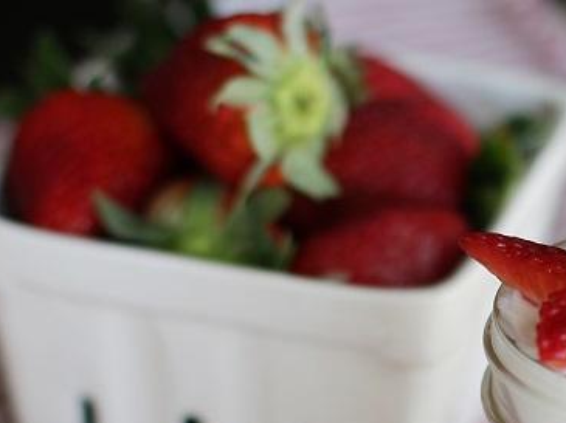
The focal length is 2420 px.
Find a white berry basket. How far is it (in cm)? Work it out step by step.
Location: (253, 355)
Opposite edges: (11, 402), (546, 234)
Size in pixels = √((546 - 11)² + (402 - 234)²) = 561 px
Physical size ≈ 12.4 cm
Depth = focal length × physical size / size in pixels = 2420 × 12.4 / 561 = 53.5 cm
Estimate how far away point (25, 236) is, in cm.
51.9
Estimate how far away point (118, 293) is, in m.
0.522
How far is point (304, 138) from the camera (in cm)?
53.4
